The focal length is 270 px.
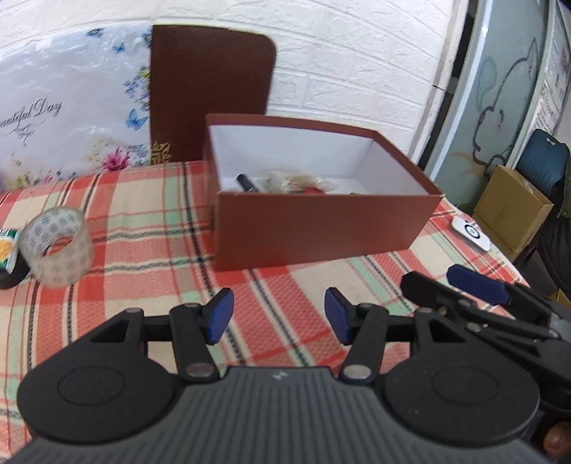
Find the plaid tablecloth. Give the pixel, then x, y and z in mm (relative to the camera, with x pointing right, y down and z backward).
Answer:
(142, 221), at (-172, -12, -311)

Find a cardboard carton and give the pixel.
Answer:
[510, 207]

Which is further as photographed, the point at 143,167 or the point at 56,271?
the point at 143,167

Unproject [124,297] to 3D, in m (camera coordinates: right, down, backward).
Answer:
(-0.152, 0.066, -0.227)

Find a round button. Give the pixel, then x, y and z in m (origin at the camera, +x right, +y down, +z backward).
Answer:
(471, 232), at (0.383, 0.003, -0.424)

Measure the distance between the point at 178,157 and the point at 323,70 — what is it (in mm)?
331

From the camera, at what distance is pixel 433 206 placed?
1.006 feet

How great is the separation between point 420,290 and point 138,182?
391 millimetres

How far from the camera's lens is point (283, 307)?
26.1 cm

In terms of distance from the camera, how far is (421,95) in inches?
23.10

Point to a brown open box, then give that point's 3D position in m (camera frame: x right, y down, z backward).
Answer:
(321, 228), at (0.045, -0.002, -0.271)

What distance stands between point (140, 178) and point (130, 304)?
0.751ft

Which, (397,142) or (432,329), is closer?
(432,329)

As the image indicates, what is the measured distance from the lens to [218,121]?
335 millimetres

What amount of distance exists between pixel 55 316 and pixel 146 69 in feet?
1.185

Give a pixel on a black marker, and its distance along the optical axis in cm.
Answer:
[248,182], 35.7 cm

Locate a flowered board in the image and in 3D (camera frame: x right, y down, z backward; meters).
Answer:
(64,110), at (-0.342, -0.192, -0.291)

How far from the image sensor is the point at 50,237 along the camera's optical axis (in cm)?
24.0

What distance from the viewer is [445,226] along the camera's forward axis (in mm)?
446

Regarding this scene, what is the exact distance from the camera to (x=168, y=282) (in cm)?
25.3

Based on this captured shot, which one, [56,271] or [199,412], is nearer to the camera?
[199,412]

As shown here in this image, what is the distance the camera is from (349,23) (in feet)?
1.319

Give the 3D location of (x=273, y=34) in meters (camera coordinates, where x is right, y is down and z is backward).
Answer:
(-0.007, -0.347, -0.379)
